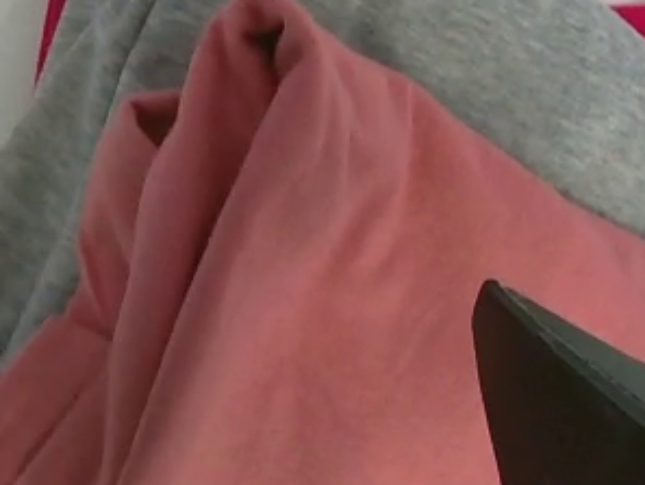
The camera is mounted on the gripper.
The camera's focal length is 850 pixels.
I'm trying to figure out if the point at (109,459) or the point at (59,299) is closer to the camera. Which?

The point at (109,459).

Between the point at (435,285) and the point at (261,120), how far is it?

2.5 inches.

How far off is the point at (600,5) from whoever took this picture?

8.6 inches.

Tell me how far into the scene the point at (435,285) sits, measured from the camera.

7.5 inches.

